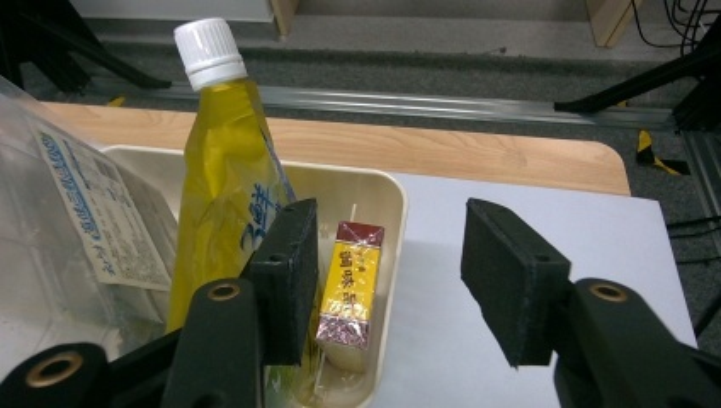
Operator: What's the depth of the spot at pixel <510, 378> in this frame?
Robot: around 25.5 cm
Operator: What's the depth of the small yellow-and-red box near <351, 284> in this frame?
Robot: around 17.0 cm
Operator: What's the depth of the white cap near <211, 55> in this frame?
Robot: around 12.9 cm
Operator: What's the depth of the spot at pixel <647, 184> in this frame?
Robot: around 99.5 cm
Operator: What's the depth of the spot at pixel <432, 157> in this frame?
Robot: around 37.6 cm
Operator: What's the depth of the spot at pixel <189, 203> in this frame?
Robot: around 10.3 cm
